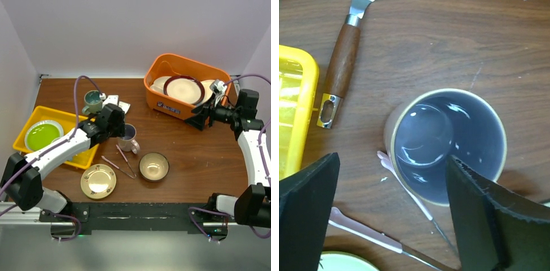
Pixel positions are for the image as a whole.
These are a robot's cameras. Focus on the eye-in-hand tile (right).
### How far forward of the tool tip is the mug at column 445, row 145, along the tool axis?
0.089 meters.

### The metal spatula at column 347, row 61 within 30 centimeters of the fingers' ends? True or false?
True.

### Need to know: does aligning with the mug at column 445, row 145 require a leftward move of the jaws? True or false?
False.

